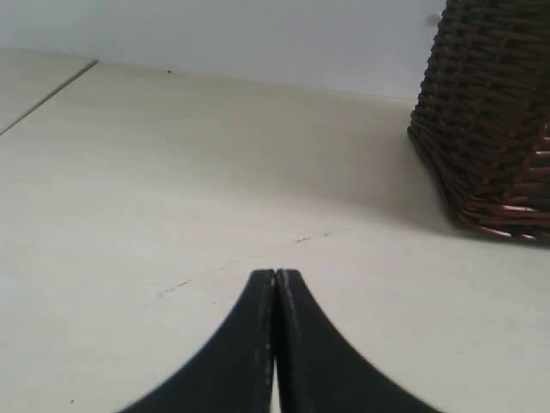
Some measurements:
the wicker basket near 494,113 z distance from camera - 37.4 centimeters
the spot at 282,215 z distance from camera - 41.1 centimeters
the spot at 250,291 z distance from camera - 10.0 centimeters
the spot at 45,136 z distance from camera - 49.2 centimeters
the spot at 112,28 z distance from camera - 65.1 centimeters
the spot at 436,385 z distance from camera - 28.0 centimeters
